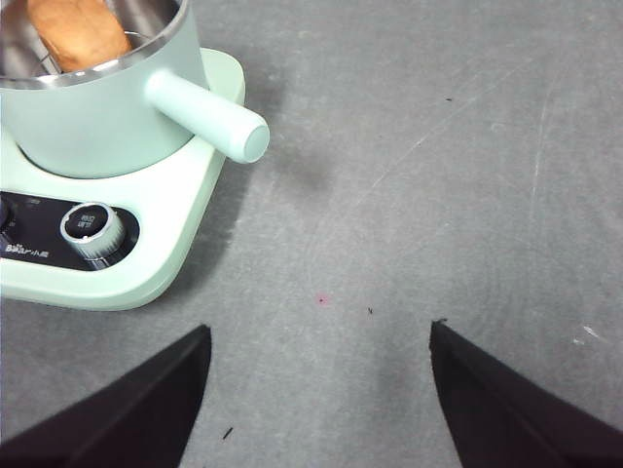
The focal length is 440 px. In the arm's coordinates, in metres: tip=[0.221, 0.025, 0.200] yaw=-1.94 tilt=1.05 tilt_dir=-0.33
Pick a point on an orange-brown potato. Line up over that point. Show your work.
Orange-brown potato: pixel (79, 33)
Where the gripper would land: below the picture
Error right in the picture: about -0.153 m
Error up in the picture: about 0.215 m
Picture right, in the arm's axes = (cos(yaw), sin(yaw)) = (cos(-1.94), sin(-1.94)) = (-0.361, -0.933)
Picture up, in the arm's axes = (-sin(yaw), cos(yaw)) = (0.933, -0.361)
Move = error right * picture right + error up * picture up = -0.153 * (-0.361, -0.933) + 0.215 * (0.933, -0.361) = (0.256, 0.065) m
Goal = tip + move = (0.221, 0.025) + (0.256, 0.065) = (0.477, 0.090) m
Distance to move = sqrt(0.256^2 + 0.065^2) = 0.264 m
Lined up already (within 0.02 m)? 0.264 >= 0.02, so no
